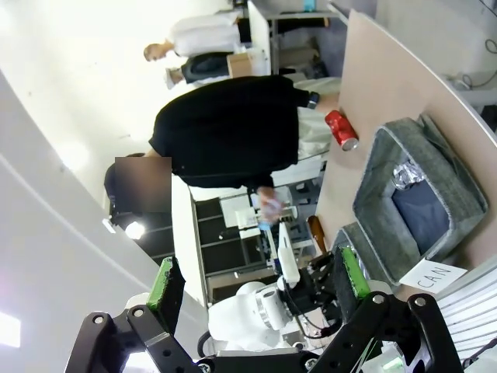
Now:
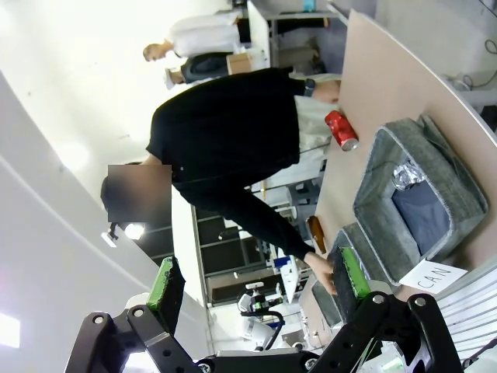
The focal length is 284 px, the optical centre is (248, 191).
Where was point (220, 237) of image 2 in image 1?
[220, 237]
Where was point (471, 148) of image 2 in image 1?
[471, 147]
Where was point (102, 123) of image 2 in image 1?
[103, 122]
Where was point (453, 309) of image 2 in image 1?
[453, 309]
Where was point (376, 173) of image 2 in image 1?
[376, 173]
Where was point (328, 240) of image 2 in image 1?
[329, 240]
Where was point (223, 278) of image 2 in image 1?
[223, 278]
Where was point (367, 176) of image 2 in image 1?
[367, 175]
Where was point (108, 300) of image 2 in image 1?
[108, 300]
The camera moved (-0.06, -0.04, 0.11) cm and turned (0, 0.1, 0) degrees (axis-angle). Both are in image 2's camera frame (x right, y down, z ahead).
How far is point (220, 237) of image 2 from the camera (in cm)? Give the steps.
Same point in image 1: (220, 237)
Lens distortion: small
Corrected for the turn = (220, 237) rotated by (0, -0.1, 0) degrees = (219, 237)
Shift in x = 219 - 220 = -1 px, too small to triangulate
Depth by eye ≈ 584.0 cm
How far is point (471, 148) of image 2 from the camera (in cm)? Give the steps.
Same point in image 1: (471, 147)
Lens distortion: too large to triangulate
Depth by eye ≈ 34.0 cm
